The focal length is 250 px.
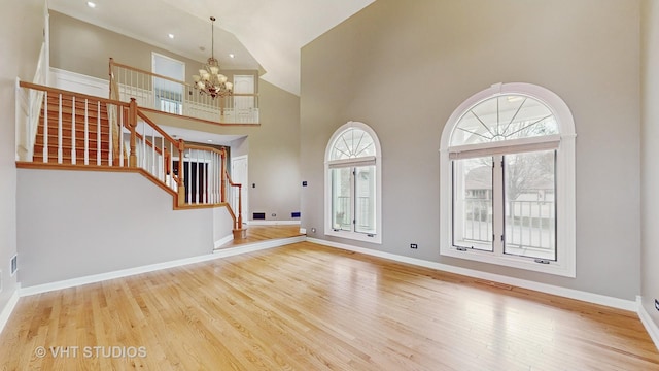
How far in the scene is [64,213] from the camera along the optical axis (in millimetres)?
3150

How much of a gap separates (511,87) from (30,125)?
6029mm

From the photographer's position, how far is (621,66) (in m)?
2.63

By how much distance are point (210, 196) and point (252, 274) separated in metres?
1.90

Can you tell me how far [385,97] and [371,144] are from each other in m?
0.89

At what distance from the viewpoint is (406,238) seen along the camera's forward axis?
4262mm

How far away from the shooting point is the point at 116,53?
7184 mm

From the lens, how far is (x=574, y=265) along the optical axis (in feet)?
9.39

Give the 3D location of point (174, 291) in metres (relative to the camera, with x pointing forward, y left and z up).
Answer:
(3.04, 1.86, -1.27)

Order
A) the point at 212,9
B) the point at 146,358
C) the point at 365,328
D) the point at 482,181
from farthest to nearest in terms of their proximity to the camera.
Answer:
1. the point at 212,9
2. the point at 482,181
3. the point at 365,328
4. the point at 146,358

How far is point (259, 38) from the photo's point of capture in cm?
672

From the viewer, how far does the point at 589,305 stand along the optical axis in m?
2.69

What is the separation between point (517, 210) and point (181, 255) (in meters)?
4.99

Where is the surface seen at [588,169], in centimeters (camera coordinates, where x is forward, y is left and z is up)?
(281, -287, 18)

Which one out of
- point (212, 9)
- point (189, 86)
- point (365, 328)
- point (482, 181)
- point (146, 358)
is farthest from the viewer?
point (189, 86)

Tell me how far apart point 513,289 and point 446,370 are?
6.76 ft

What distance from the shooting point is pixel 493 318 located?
7.88 ft

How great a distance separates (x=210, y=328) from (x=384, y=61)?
4712mm

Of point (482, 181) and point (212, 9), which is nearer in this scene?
point (482, 181)

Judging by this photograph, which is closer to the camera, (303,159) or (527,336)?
(527,336)

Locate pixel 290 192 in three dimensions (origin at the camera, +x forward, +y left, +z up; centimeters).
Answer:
(831, 127, -22)

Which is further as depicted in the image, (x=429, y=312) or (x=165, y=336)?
(x=429, y=312)

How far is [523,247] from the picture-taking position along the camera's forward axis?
10.7ft
